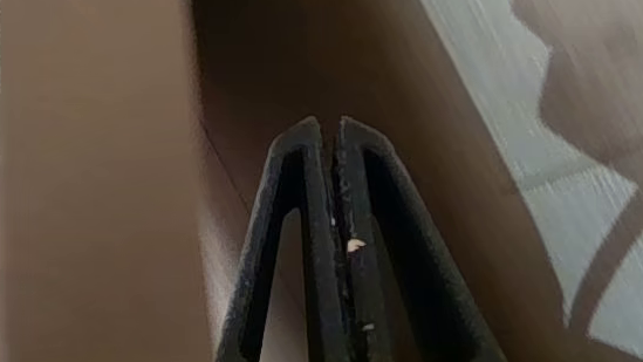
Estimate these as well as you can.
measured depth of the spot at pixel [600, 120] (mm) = 167
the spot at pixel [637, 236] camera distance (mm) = 176
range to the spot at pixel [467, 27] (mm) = 184
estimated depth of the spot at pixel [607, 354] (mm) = 201
